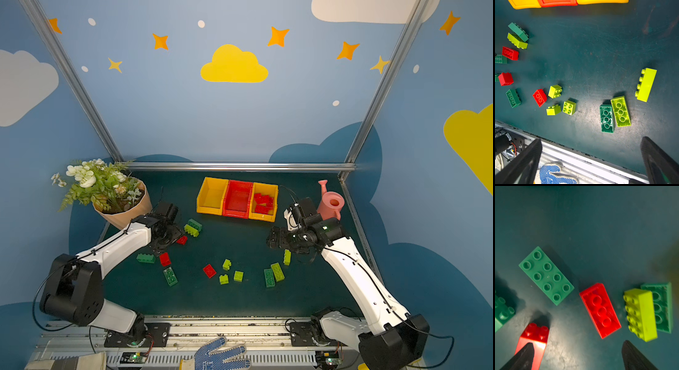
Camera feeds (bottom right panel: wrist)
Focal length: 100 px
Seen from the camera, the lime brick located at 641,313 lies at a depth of 0.14 m.
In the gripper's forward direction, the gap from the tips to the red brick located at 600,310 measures 0.05 m.
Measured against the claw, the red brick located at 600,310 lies right.
